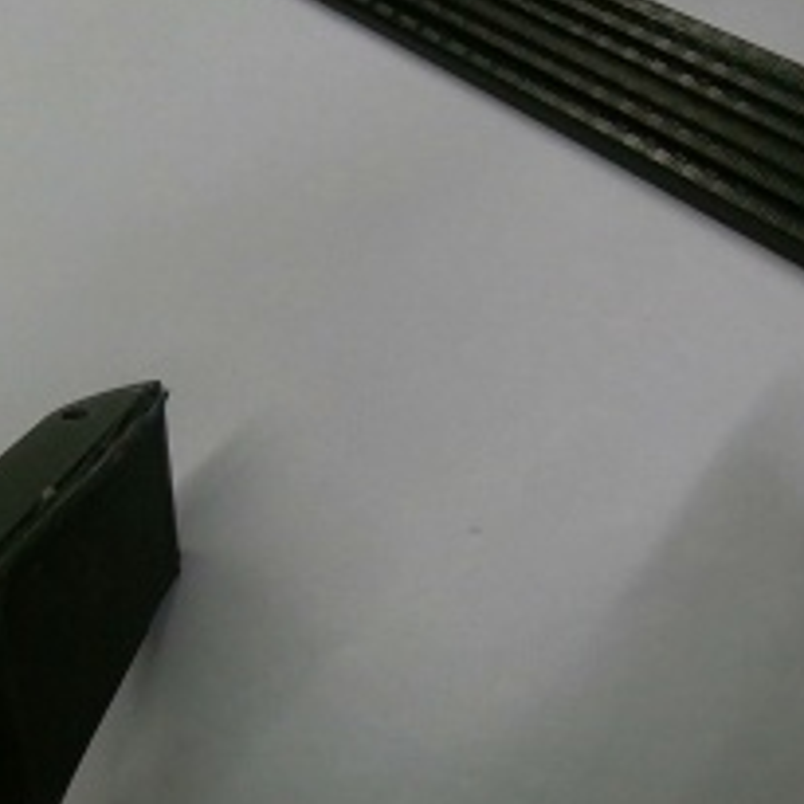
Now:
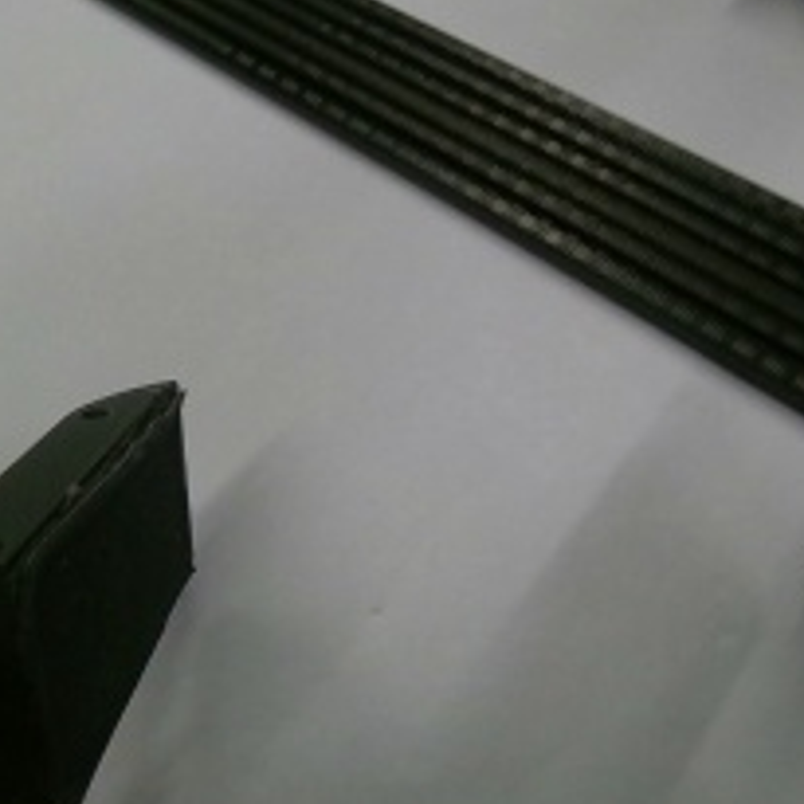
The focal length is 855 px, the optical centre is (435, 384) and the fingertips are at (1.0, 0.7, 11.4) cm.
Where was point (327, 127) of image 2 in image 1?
[423, 51]
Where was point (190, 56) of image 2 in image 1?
out of view
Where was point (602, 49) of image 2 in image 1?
out of view
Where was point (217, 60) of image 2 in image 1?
out of view
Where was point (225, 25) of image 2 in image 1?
out of view
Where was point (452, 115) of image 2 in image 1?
[553, 36]
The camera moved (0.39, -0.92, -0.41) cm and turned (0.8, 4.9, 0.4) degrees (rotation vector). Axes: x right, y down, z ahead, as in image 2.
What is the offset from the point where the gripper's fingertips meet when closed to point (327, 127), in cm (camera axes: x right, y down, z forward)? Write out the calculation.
In image 1: (423, 51)
Lens distortion: small
With the camera's turn undone = (423, 51) rotated by (-0.8, -4.9, -0.4) degrees = (348, 63)
Parallax in y = 63 - 127 = -64 px
Pixels from centre = 63 - 384 = -321 px
Depth = (focal length * move down - pixels from centre * move ahead) / parallax = (855 * (-0.92) - (-321) * (-0.41)) / (-64) = (-786.6 - 131.61) / (-64) = -918.21 / (-64) = 14.3 cm
Right of the camera = (x - centre x) * depth / focal length = (327 - 435) * 14.3 / 855 = -1.8 cm
Down from the camera = (y - centre y) * depth / focal length = (127 - 384) * 14.3 / 855 = -4.3 cm
From the fingertips = (right, down, depth) - fingertips = (-1.8, -4.3, 14.3) - (1.0, 0.7, 11.4) = (-2.8, -5.0, 2.9) cm
Would closing now pinch that exact spot? no
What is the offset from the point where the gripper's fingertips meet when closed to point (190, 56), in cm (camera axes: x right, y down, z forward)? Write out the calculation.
In image 1: out of view, so can't triangulate
Depth by eye ≈ 15.0 cm
Right of the camera = (x - centre x) * depth / focal length = (190 - 435) * 15.0 / 855 = -4.3 cm
Down from the camera = (y - centre y) * depth / focal length = (56 - 384) * 15.0 / 855 = -5.8 cm
From the fingertips = (right, down, depth) - fingertips = (-4.3, -5.8, 15.0) - (1.0, 0.7, 11.4) = (-5.3, -6.5, 3.6) cm
Would closing now pinch that exact spot? no
